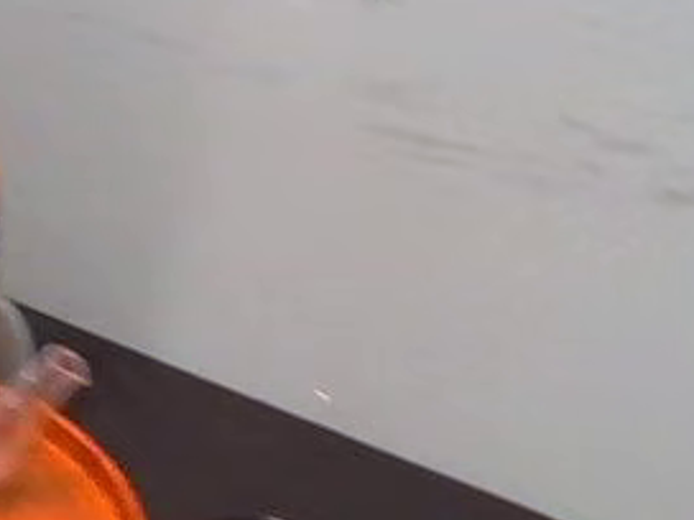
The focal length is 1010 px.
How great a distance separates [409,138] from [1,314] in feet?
0.72

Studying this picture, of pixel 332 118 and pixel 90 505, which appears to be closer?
pixel 90 505

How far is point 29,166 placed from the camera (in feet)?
2.05

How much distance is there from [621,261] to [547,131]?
0.07m

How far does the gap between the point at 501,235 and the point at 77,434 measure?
22.5 centimetres

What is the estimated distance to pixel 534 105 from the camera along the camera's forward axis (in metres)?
0.49

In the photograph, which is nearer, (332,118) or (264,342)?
(332,118)

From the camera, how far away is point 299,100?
1.759ft

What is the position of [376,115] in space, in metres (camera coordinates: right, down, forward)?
(0.013, -0.070, 0.520)

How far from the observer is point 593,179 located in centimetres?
48.2

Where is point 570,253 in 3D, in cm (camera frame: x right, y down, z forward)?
(10.4, -0.1, 49.2)

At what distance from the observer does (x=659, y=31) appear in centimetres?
46.0

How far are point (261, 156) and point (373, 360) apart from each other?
125 millimetres

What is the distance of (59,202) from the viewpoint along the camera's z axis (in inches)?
24.29

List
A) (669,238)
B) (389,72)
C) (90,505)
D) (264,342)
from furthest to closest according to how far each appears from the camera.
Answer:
(264,342)
(389,72)
(669,238)
(90,505)

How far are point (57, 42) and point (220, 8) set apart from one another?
114mm

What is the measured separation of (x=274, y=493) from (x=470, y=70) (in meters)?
0.22

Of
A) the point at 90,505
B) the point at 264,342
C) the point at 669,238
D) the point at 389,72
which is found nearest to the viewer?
the point at 90,505

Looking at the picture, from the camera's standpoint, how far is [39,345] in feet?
1.92

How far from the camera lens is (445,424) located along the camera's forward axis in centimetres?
53.2

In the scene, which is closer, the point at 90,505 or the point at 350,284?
the point at 90,505

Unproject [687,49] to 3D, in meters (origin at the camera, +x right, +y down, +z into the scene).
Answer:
(0.142, -0.087, 0.456)

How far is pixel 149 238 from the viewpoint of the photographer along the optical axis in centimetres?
59.3
